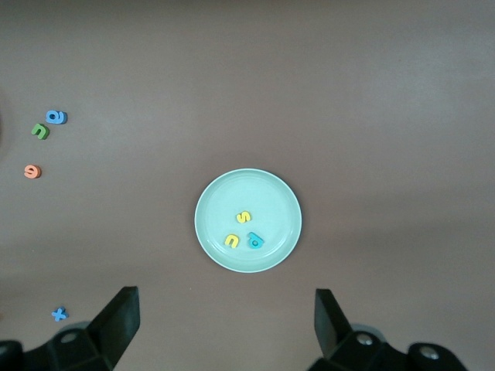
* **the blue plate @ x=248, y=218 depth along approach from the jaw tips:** 40.2 centimeters.
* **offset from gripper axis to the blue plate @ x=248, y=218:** Right by 1.3 centimeters, down by 4.7 centimeters.
